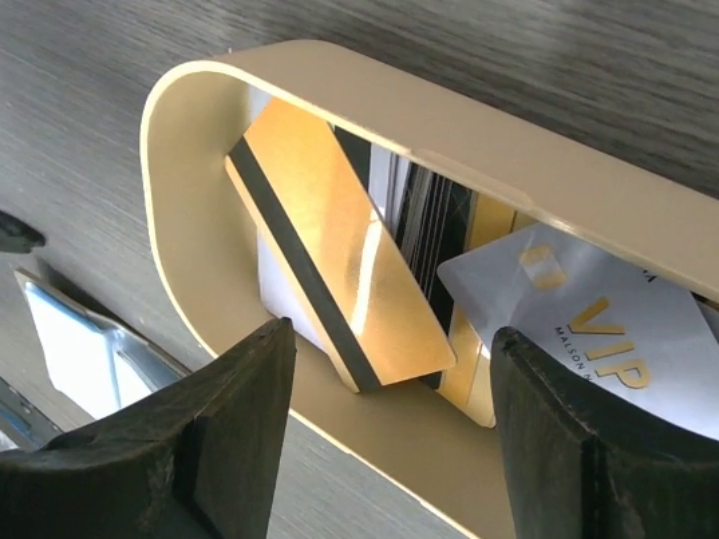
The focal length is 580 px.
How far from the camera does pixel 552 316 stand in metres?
0.14

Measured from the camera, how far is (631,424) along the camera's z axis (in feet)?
0.26

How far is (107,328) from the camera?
12.96 inches

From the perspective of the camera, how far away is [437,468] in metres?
0.17

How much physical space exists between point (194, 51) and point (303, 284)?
0.09 metres

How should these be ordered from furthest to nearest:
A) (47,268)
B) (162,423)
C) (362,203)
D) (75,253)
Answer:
(47,268) → (75,253) → (362,203) → (162,423)

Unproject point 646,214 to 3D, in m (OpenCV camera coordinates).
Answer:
(0.053, -0.010, 0.102)

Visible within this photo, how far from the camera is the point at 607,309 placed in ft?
0.43

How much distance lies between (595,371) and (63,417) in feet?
1.49

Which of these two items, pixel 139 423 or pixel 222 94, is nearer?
pixel 139 423

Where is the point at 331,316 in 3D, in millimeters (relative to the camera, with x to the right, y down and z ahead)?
(-8, 14, 177)

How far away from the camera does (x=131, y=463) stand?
0.06 meters

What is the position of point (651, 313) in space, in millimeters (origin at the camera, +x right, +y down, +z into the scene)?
(66, 10, 126)

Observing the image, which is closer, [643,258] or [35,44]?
[643,258]

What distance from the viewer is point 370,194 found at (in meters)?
0.14

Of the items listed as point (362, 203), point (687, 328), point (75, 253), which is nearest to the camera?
point (687, 328)

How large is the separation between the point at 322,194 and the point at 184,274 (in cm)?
6.0

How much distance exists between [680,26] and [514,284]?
66mm

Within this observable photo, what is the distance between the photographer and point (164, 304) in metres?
0.29

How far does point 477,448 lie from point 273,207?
0.309 feet

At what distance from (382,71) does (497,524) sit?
12.3cm

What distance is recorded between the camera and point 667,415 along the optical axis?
0.14 meters

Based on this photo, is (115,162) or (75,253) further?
(75,253)
